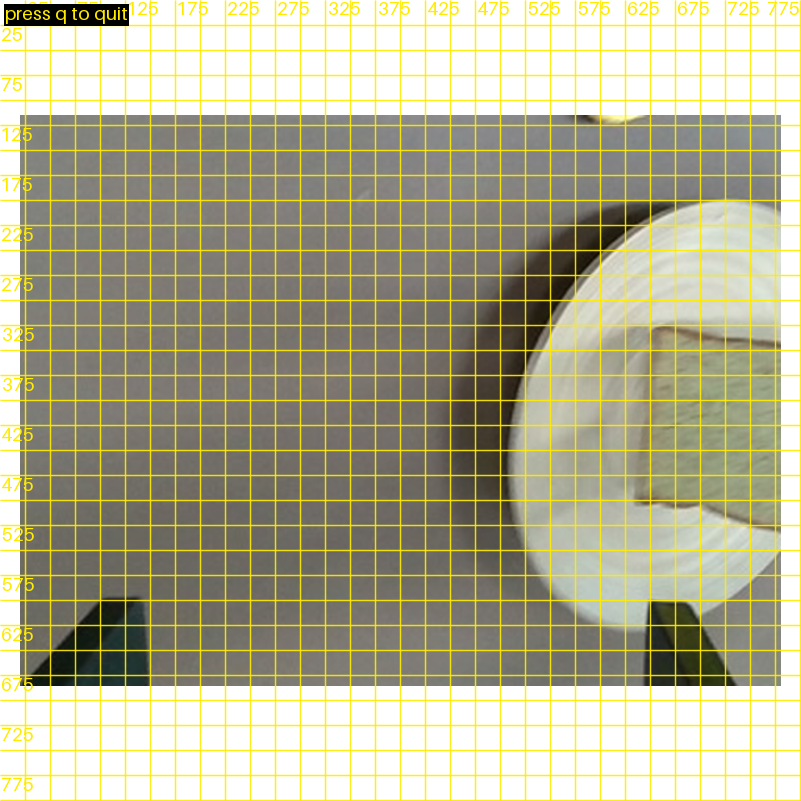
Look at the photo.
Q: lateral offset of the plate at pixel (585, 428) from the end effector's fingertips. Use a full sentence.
Seen from the wrist camera, the plate at pixel (585, 428) is offset from the fingertips by 9.9 cm to the right.
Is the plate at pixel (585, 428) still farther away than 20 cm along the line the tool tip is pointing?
Yes.
